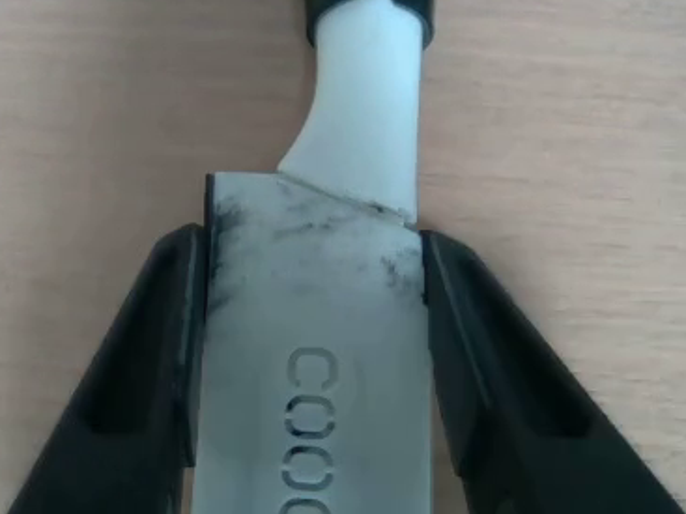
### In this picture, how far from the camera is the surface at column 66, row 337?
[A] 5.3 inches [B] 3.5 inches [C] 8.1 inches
A

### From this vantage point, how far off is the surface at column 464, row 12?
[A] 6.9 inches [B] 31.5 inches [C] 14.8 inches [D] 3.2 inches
A

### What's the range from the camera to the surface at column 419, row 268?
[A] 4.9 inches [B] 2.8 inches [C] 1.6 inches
A

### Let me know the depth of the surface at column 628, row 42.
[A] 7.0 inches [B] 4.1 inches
A

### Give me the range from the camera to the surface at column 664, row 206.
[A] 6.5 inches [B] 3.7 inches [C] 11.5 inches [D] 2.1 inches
A

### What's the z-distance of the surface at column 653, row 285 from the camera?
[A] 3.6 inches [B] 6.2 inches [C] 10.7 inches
B

